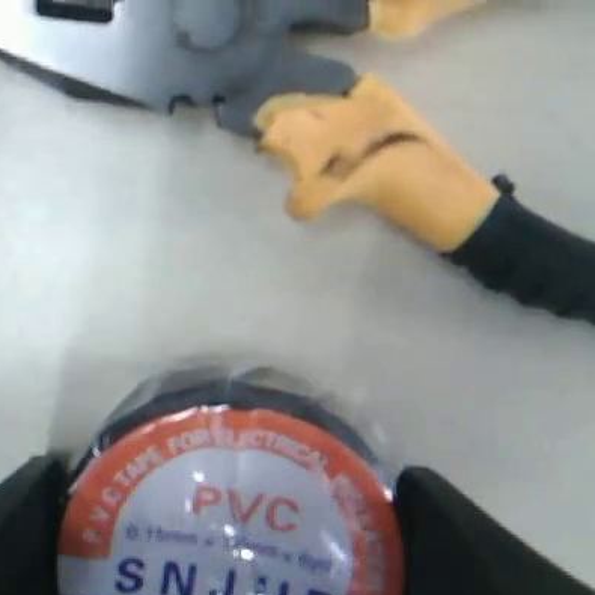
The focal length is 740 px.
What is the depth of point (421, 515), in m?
0.105
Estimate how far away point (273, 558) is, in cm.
10.4
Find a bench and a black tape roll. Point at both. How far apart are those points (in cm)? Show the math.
Bench: pixel (180, 256), depth ≈ 11.8 cm
Black tape roll: pixel (232, 567), depth ≈ 10.4 cm
Offset across the image ≈ 4.6 cm
Depth offset = 11.8 - 10.4 = 1.4 cm
Total distance = √(offset across the image² + depth offset²) = √(4.6² + 1.4²) = 4.8 cm
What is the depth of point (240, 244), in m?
0.117
